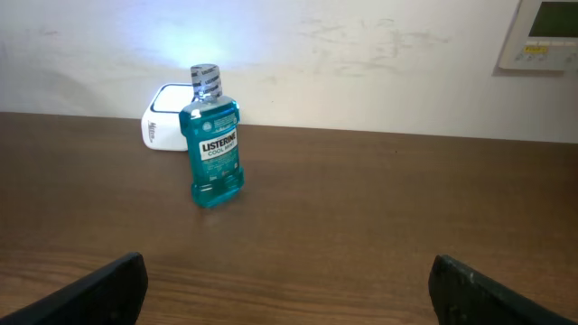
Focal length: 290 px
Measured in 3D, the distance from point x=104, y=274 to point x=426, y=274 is thirty-one centimetres.
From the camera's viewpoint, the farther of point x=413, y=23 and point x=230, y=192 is point x=413, y=23.
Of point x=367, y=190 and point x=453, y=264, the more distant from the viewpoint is point x=367, y=190.
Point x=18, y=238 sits thirty-three centimetres from the camera.
